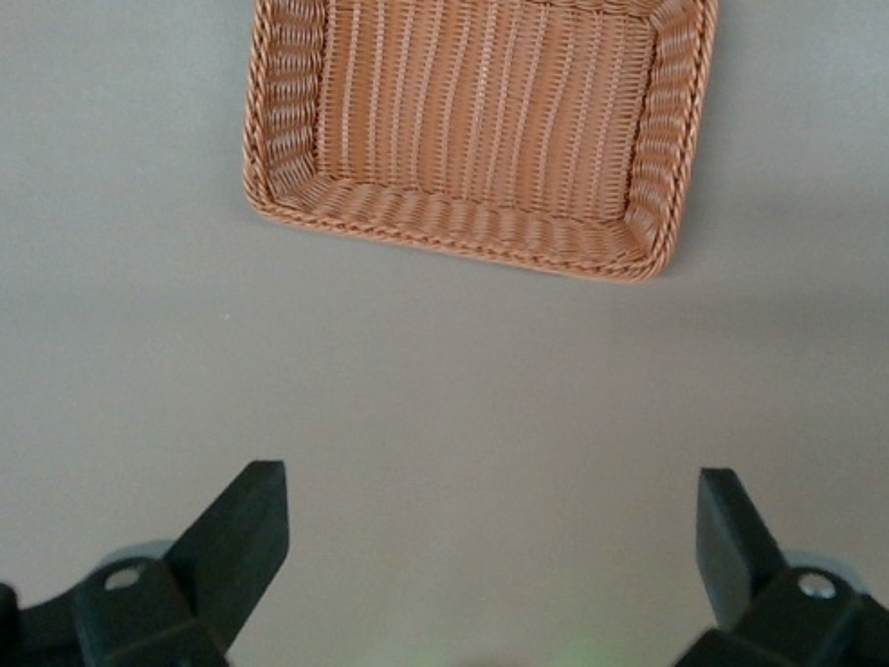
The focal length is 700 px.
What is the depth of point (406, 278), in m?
0.623
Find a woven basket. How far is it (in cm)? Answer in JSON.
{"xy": [478, 91], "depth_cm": 58.8}
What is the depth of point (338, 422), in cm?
64.9
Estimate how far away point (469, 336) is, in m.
0.631
